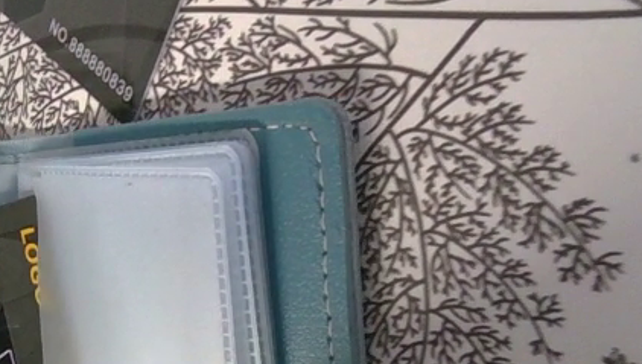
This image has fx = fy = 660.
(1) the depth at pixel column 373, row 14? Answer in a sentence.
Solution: In camera coordinates, pixel column 373, row 14 has a depth of 8.9 cm.
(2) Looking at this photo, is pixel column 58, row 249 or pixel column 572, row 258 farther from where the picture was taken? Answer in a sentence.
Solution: When pixel column 58, row 249 and pixel column 572, row 258 are compared by camera distance, the farther is pixel column 58, row 249.
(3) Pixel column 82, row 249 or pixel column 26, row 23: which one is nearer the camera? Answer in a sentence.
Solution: Checking pixel column 82, row 249 against pixel column 26, row 23, the one with less depth is pixel column 82, row 249.
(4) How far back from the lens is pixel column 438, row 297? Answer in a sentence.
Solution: Pixel column 438, row 297 has a depth from the camera of 8.6 cm.
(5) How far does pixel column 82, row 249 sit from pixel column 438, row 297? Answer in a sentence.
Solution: Between pixel column 438, row 297 and pixel column 82, row 249, the distance is 6.0 cm.
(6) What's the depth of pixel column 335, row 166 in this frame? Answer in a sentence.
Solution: The camera is separated from pixel column 335, row 166 by 8.8 cm.
